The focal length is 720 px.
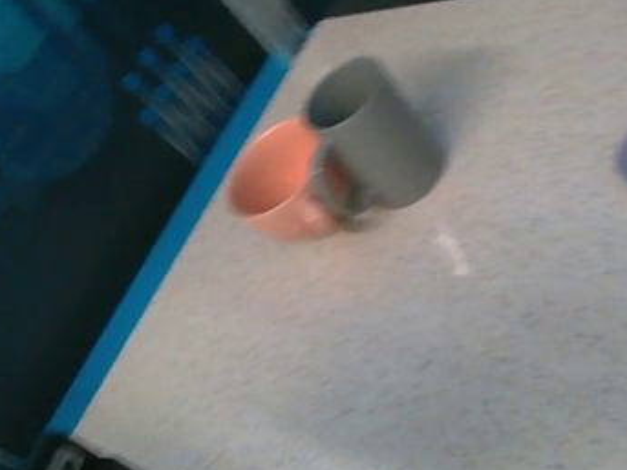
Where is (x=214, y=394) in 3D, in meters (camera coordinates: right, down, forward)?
(-0.093, 0.151, 0.669)

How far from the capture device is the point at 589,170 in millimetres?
554

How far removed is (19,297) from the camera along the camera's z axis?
2.646 ft

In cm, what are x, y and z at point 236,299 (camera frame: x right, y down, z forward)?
(-7.8, 6.6, 73.2)

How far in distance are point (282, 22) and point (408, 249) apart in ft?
1.573

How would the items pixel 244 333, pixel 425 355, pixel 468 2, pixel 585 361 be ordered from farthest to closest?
pixel 468 2 > pixel 244 333 > pixel 425 355 > pixel 585 361

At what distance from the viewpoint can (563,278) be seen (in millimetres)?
512

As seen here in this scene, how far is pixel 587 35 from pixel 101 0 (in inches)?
20.93

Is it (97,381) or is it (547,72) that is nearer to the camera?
(547,72)

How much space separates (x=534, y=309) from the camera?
1.677 ft

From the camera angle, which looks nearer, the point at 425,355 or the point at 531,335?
the point at 531,335

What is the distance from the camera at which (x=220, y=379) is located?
67.7 cm

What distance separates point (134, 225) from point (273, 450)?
409 millimetres

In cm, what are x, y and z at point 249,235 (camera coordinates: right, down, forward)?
(-6.9, 0.1, 78.3)

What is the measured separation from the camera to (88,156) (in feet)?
2.790

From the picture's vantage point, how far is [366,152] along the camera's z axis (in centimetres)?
60.3

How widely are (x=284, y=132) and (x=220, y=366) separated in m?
0.235

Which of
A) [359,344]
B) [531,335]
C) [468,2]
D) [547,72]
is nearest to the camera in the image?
[531,335]

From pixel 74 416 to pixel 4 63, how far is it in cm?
38.9

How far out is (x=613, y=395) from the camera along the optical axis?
43.9cm

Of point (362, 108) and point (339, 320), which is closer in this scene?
point (362, 108)

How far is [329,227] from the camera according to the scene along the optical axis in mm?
631

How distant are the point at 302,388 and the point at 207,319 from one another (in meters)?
0.177
